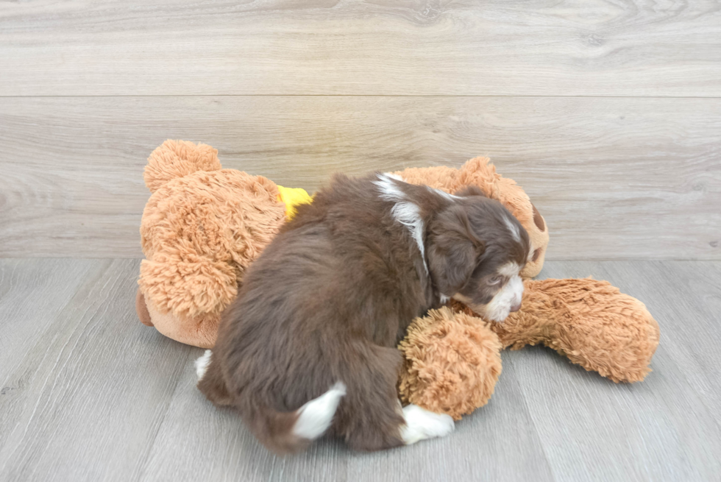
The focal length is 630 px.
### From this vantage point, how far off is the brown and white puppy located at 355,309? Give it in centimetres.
47.1 cm

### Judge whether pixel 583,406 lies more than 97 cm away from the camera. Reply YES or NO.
NO

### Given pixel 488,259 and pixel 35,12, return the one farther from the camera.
pixel 35,12

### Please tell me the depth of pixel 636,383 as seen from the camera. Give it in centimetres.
55.6 cm

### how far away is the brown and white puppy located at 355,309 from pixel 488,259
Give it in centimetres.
12.2 cm

